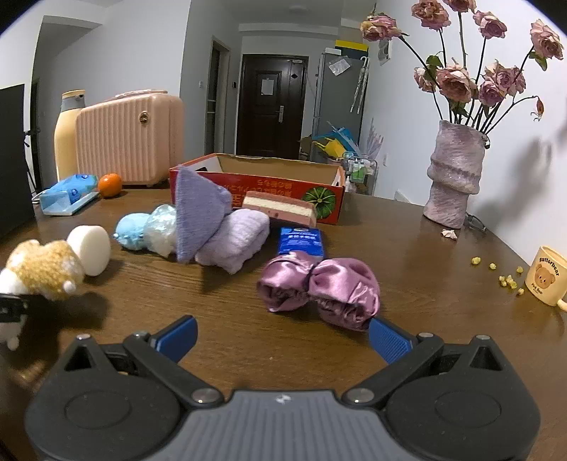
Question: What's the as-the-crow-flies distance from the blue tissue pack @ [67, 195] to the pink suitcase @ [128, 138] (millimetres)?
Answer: 205

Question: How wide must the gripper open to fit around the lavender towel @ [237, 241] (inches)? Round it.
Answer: 2

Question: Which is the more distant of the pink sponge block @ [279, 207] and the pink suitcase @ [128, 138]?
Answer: pink suitcase

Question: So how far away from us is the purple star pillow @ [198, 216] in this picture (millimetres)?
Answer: 256

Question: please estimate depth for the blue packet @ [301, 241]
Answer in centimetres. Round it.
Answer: 32

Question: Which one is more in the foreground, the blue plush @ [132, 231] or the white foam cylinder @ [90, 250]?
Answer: white foam cylinder

